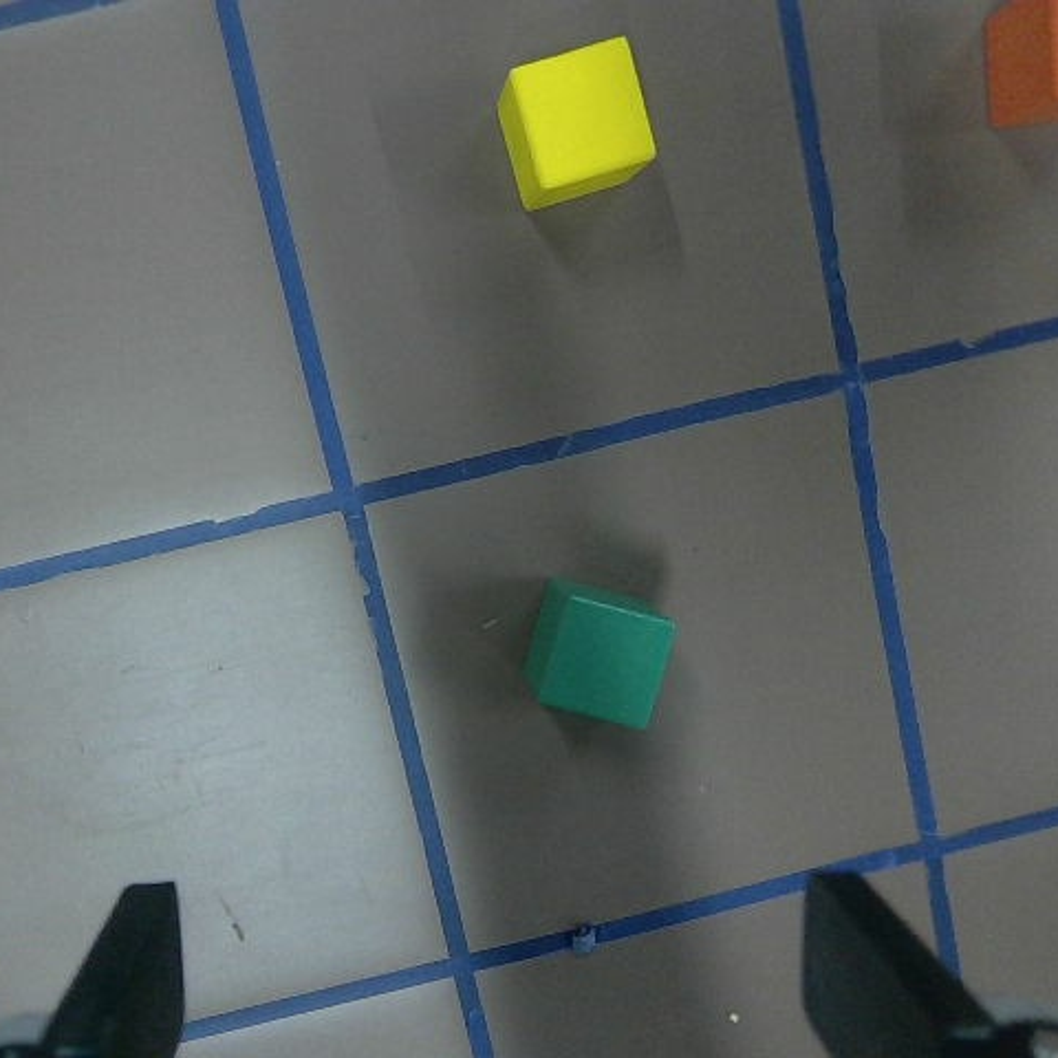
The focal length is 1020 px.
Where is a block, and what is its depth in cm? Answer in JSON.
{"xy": [598, 662], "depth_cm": 44.0}
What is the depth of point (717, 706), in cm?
49.5
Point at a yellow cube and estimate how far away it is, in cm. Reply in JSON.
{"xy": [571, 115], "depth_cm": 41.1}
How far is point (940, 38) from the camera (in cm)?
46.1
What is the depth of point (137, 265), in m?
0.459
